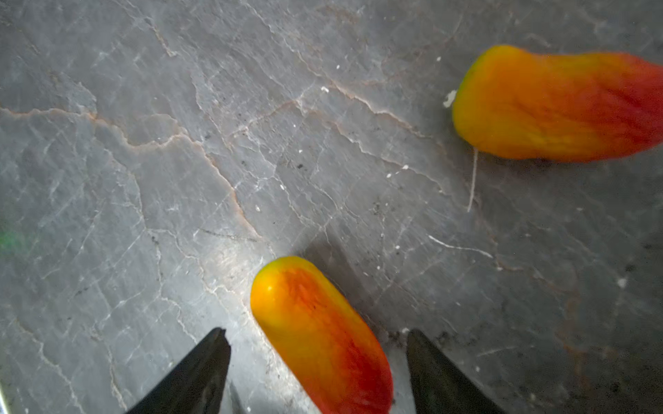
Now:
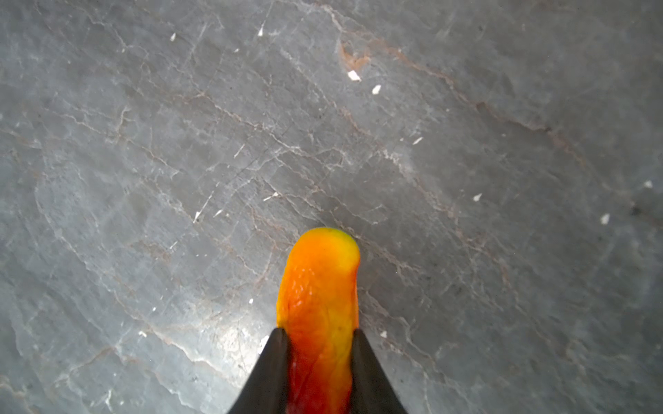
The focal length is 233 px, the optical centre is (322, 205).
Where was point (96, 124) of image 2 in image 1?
out of view
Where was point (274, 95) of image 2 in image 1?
out of view
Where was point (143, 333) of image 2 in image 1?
[330, 91]
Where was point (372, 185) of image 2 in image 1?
out of view
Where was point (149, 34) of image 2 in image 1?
out of view
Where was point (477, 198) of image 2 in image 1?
out of view
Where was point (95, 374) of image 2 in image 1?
[278, 129]
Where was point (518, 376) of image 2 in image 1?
out of view
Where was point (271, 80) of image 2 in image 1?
out of view
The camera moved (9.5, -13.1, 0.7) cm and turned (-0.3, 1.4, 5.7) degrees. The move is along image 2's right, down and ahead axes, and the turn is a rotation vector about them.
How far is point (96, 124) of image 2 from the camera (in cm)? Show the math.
Same point in image 1: out of view, so can't triangulate
Estimated depth ≈ 14.0 cm
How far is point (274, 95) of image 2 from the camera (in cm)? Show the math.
Same point in image 1: out of view, so can't triangulate
Estimated depth ≈ 12.8 cm
